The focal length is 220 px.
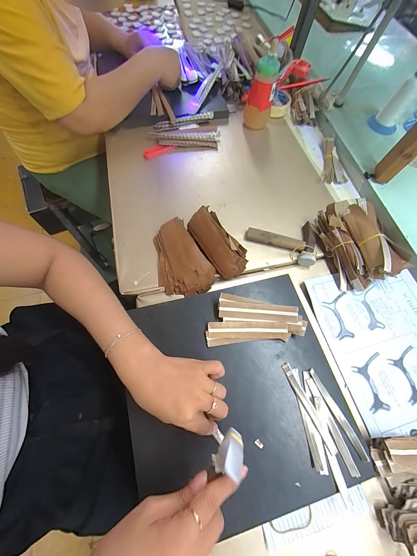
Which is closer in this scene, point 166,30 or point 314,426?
point 314,426

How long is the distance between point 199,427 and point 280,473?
134mm

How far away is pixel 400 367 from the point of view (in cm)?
36.2

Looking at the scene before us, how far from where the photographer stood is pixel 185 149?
0.523m

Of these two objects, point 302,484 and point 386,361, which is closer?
point 302,484

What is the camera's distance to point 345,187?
1.666 feet

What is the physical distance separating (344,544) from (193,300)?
36.4cm

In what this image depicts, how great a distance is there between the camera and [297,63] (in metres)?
0.557

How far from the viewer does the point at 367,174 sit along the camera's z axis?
48.8 centimetres

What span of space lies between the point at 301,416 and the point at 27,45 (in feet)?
2.348

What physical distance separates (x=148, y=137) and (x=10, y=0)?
0.855 ft

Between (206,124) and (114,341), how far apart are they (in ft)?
1.794

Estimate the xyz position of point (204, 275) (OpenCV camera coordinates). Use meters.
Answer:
(-0.007, -0.003, 0.378)

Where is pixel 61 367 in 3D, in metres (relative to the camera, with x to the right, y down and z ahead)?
(-0.236, 0.143, 0.353)

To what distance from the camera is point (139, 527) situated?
0.615ft

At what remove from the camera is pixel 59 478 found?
313mm

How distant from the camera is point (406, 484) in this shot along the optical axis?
11.50 inches

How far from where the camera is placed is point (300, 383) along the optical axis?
32.5cm

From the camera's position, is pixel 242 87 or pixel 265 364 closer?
pixel 265 364

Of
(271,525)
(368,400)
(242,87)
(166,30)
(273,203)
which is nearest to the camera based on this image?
(271,525)

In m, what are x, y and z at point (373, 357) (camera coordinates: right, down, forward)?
(0.275, 0.133, 0.367)

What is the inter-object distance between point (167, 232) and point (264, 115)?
1.317ft

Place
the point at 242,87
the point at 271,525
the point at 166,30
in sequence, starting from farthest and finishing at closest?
the point at 166,30 → the point at 242,87 → the point at 271,525
